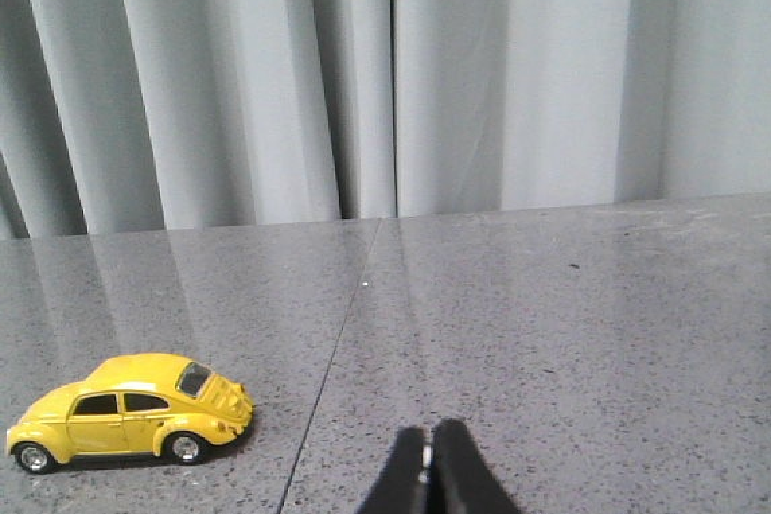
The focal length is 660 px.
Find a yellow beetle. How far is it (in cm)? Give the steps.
Location: (148, 402)
Opposite edges: (124, 355), (130, 452)
Apparent size = √((130 − 124)² + (452 − 355)²) = 97 px
True size ≈ 4.5 cm
Distance = focal length × true size / apparent size = 660 × 4.5 / 97 = 30.6 cm
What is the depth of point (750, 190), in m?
0.69
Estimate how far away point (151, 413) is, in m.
0.29
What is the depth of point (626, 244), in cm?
55.5
